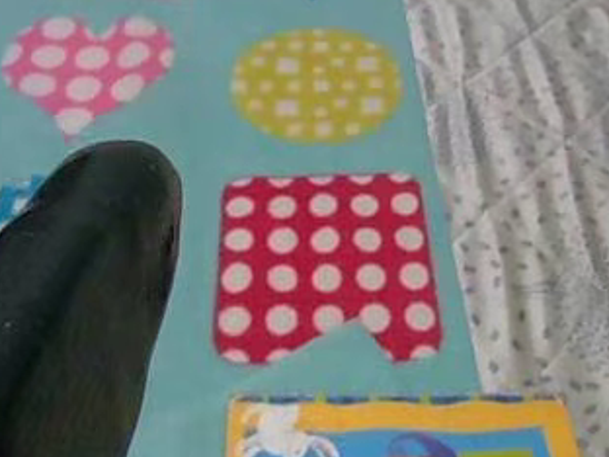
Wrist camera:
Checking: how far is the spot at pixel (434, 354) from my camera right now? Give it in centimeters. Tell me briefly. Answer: The depth of the spot at pixel (434, 354) is 46.3 centimeters.
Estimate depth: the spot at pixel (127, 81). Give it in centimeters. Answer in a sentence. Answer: The spot at pixel (127, 81) has a depth from the camera of 59.9 centimeters.
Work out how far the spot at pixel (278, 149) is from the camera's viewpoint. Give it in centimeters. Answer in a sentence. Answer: From the viewpoint of this photo, the spot at pixel (278, 149) is 56.1 centimeters away.
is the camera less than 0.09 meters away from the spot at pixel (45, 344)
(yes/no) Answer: yes
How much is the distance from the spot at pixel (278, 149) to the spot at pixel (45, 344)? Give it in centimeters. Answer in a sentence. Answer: Measured in 3D, the distance from the spot at pixel (278, 149) to the spot at pixel (45, 344) is 49.8 centimeters.
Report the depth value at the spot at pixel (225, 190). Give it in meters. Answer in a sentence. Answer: Along the camera's viewing axis, the spot at pixel (225, 190) is 0.536 meters out.
